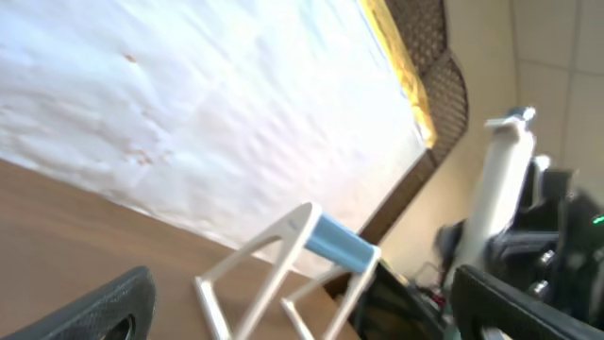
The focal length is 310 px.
**Question:** Estimate how far the pipette seen at 502,190 sits to the left or right of the gripper tips.
**Answer:** The side-to-side move that centers the gripper on the pipette seen at 502,190 is 157 mm to the right.

**Question:** find the forward offset of the pipette seen at 502,190 from the fingertips along the gripper's axis
**Answer:** The pipette seen at 502,190 lies ahead of the gripper tips, along the gripper axis, by 153 mm.

